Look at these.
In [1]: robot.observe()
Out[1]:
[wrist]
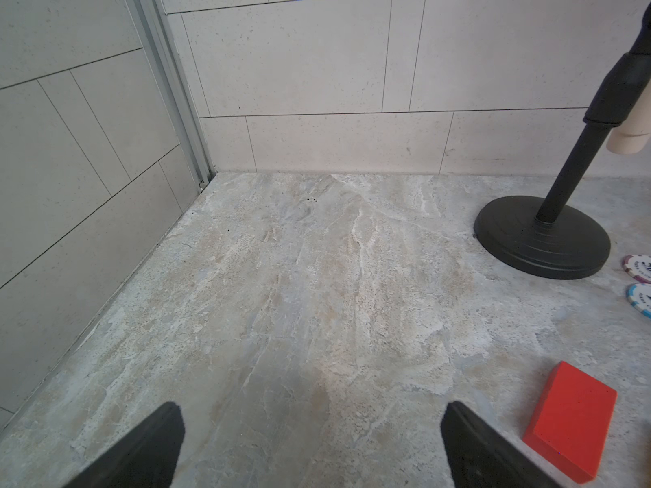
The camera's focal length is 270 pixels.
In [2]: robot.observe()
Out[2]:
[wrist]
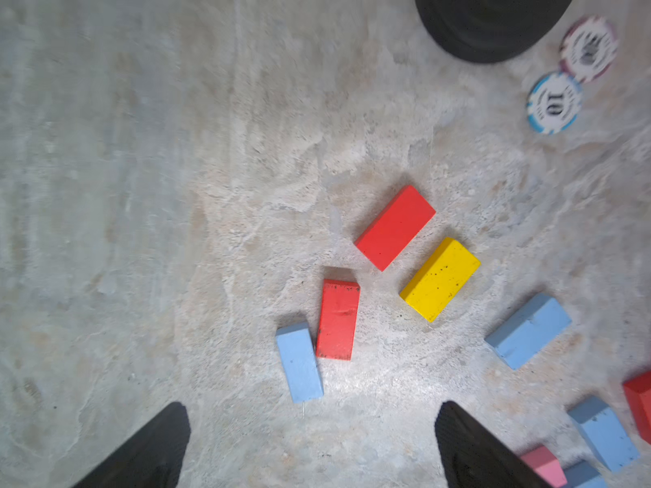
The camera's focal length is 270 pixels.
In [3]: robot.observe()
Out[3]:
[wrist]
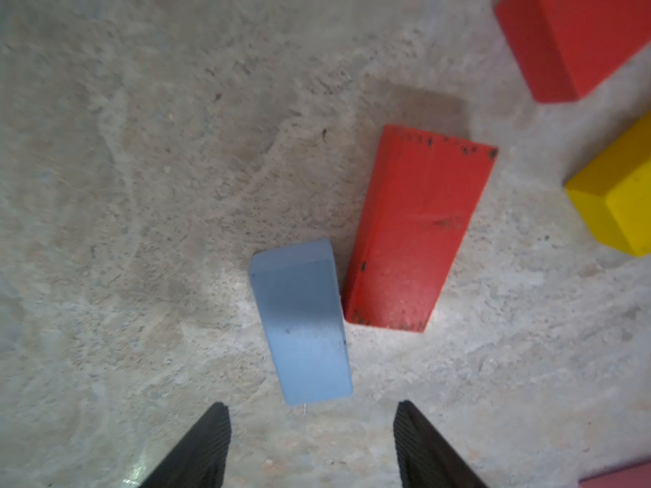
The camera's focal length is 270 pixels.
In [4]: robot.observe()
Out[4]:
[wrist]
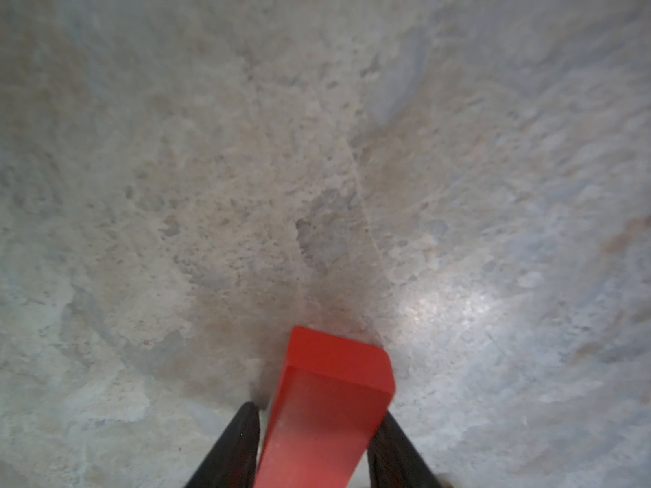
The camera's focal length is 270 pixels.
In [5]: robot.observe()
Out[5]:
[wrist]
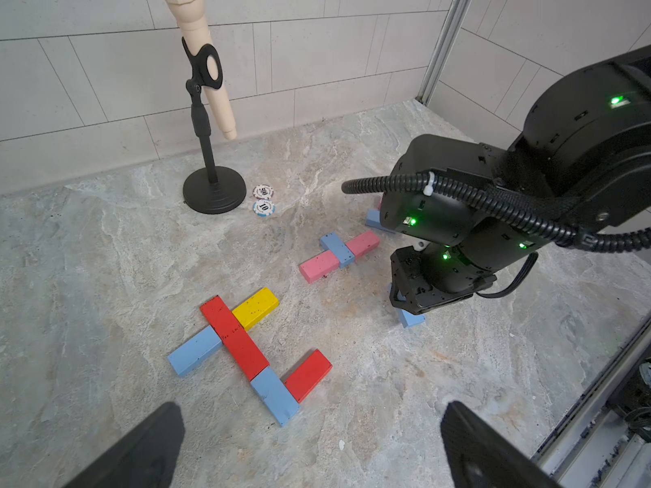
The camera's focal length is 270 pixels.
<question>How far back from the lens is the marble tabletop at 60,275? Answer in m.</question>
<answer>Somewhere near 0.381 meters.</answer>
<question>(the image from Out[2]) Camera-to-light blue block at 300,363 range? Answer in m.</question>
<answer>The light blue block at 300,363 sits about 0.218 meters away.</answer>
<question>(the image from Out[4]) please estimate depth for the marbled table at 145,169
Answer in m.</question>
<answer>The marbled table at 145,169 sits about 0.061 meters away.</answer>
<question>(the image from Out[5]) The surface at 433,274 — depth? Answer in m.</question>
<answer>Close to 0.298 meters.</answer>
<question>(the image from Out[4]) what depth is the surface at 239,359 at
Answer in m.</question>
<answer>Close to 0.081 meters.</answer>
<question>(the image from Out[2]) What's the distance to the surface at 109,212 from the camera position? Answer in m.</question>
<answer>0.209 meters from the camera.</answer>
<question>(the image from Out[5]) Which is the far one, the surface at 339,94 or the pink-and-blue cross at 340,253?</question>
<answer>The surface at 339,94, I'd say.</answer>
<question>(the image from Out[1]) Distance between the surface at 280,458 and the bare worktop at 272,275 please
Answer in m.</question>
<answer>About 0.146 meters, straight-line.</answer>
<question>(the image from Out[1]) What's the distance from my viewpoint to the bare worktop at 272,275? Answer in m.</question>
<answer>It's about 0.271 meters away.</answer>
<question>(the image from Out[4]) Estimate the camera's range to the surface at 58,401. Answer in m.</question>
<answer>0.093 meters, roughly.</answer>
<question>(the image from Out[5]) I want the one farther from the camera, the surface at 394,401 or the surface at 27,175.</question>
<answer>The surface at 27,175.</answer>
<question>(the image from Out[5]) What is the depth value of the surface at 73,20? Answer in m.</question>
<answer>Close to 0.392 meters.</answer>
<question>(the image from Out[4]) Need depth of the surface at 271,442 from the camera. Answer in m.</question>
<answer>Roughly 0.081 meters.</answer>
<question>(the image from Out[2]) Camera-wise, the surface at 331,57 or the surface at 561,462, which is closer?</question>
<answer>The surface at 331,57.</answer>
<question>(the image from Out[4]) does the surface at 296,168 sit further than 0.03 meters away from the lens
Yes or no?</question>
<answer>yes</answer>
